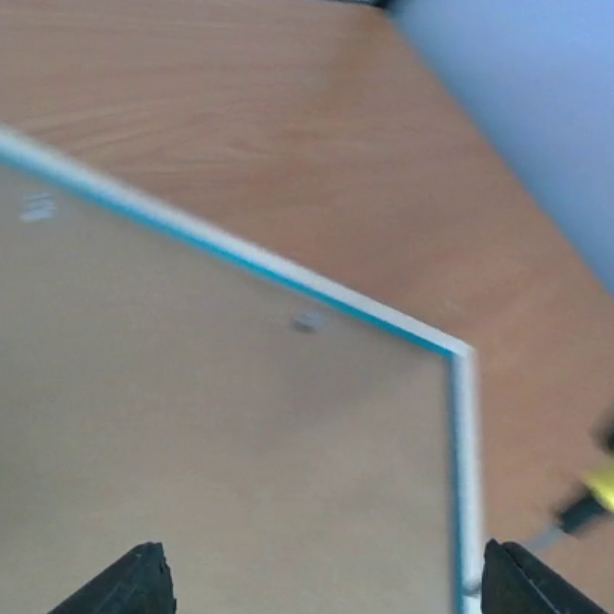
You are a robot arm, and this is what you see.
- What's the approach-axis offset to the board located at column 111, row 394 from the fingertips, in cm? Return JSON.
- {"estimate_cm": 20.0}
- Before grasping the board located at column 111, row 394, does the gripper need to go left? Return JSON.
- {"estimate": true}
